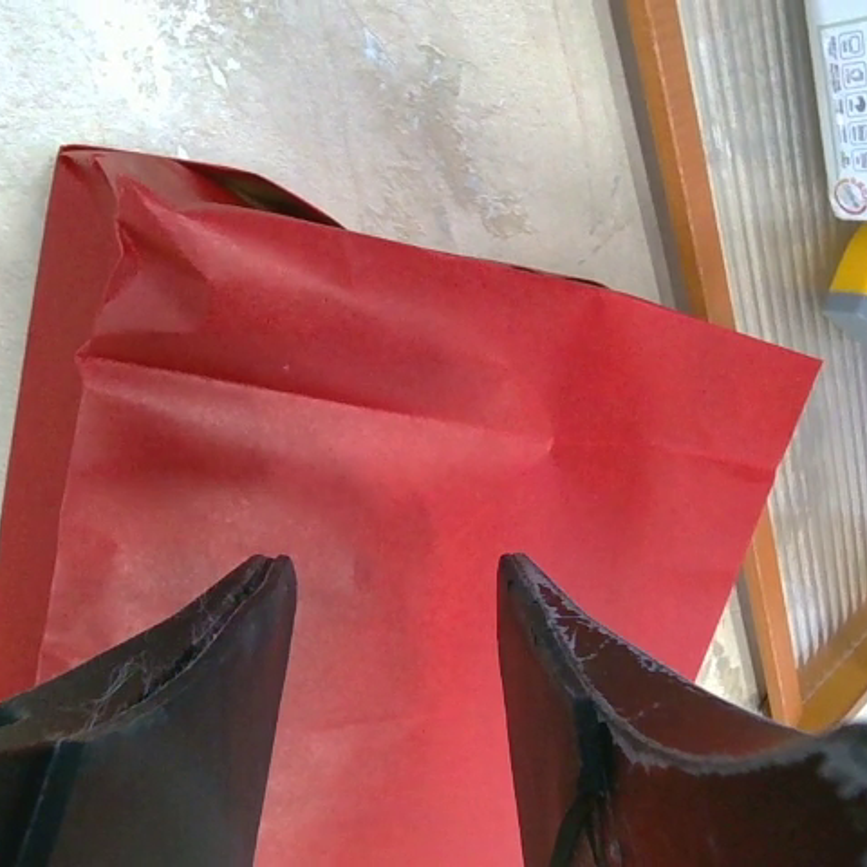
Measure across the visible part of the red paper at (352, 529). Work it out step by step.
Real size: about 14.8 cm
Endpoints: (265, 804), (441, 253)
Size in the image = sqrt((441 - 265)^2 + (804 - 253)^2) = 578 px
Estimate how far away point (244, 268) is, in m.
0.153
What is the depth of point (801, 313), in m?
0.384
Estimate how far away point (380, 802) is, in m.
0.223
